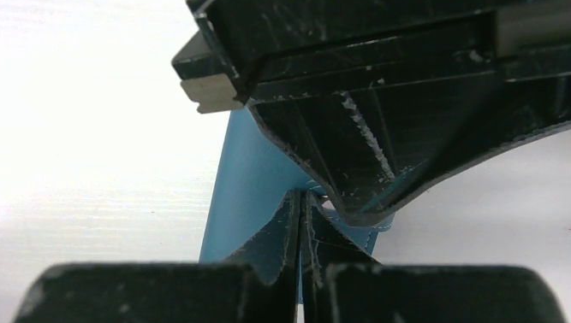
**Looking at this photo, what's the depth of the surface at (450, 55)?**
5.9 centimeters.

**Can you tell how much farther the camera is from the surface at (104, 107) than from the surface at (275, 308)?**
Roughly 11.6 centimeters.

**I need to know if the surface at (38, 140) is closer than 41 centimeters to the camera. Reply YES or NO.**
YES

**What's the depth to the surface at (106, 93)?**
Around 16.3 centimeters.

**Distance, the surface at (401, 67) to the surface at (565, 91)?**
They're about 3.2 centimeters apart.

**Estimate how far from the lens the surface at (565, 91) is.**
6.5 centimeters or so.

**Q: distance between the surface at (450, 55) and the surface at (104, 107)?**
14.9 centimeters

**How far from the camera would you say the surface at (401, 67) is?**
It's roughly 6.3 centimeters from the lens.

